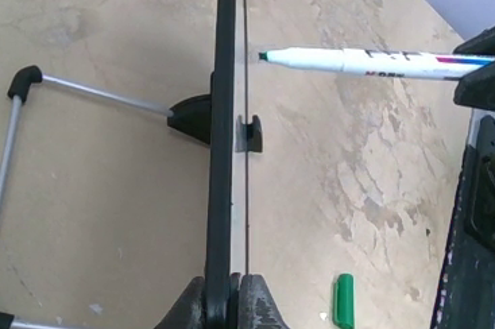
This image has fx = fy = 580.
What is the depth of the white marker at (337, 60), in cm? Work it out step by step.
Real span ≈ 8.5 cm
Opposite edges: (259, 57), (476, 68)
Span in the image = √((476 − 259)² + (68 − 57)²) = 217 px
Distance from the camera = focal length × real span ÷ span in the image = 580 × 8.5 ÷ 217 = 22.7 cm
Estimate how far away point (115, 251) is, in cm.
33.3
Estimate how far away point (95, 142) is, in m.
0.359
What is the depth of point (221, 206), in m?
0.139
